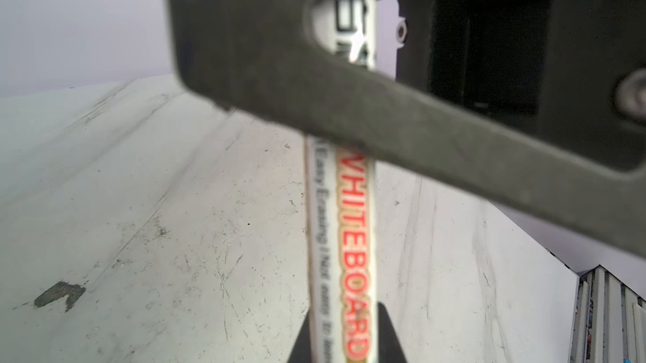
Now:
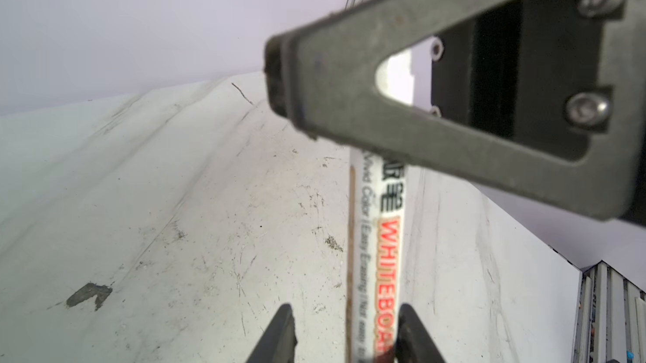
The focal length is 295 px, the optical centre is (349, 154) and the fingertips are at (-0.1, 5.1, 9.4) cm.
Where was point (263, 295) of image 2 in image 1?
[248, 297]
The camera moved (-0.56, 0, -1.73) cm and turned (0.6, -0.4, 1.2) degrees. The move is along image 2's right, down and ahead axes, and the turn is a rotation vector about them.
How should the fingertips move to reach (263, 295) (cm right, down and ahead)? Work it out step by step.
Same point in image 1: (248, 297)
Lens distortion: small
With the camera's turn undone = (248, 297) rotated by (-0.6, 0.4, -1.2) degrees = (253, 303)
Shift in x = 253 - 263 = -10 px
Pixels from centre = 253 - 349 = -96 px
Depth = (focal length * move right - pixels from centre * move ahead) / shift = (295 * (-0.56) - (-96) * (-1.73)) / (-10) = (-165.2 - 166.08) / (-10) = -331.28 / (-10) = 33.1 cm
Right of the camera ≈ -9.6 cm
Down from the camera ≈ 14.9 cm
Offset = (right, down, depth) - fingertips = (-9.6, 14.9, 33.1) - (-0.1, 5.1, 9.4) = (-9.5, 9.8, 23.7) cm
If I closed now, would that point be between the fingertips? no
